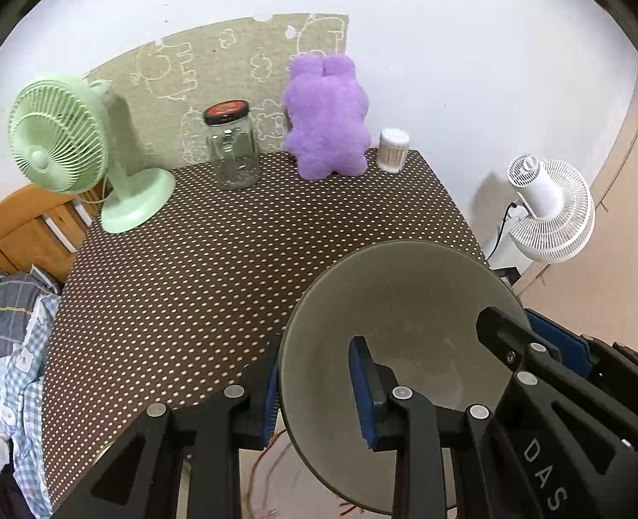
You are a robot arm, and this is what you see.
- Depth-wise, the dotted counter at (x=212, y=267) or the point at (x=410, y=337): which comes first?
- The point at (x=410, y=337).
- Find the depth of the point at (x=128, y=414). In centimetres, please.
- 19.1 cm.
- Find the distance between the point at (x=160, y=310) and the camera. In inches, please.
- 10.7 in.
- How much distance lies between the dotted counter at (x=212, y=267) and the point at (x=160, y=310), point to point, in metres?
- 0.088 m.
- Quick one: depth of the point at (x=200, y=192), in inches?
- 16.0 in.
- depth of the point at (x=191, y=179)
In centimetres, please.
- 43.3 cm.
